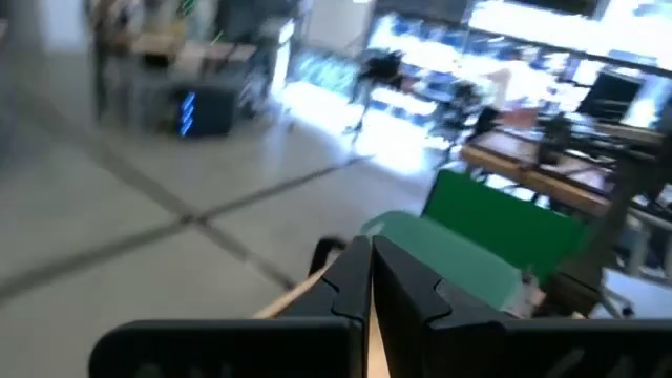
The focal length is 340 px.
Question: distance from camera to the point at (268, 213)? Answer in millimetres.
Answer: About 2427 millimetres.

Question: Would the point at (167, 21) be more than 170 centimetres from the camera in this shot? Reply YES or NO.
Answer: YES.

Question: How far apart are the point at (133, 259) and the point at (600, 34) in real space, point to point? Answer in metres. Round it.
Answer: About 4.71 metres.

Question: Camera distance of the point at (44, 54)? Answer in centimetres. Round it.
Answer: About 394 centimetres.

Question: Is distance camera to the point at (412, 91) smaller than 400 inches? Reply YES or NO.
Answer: YES.

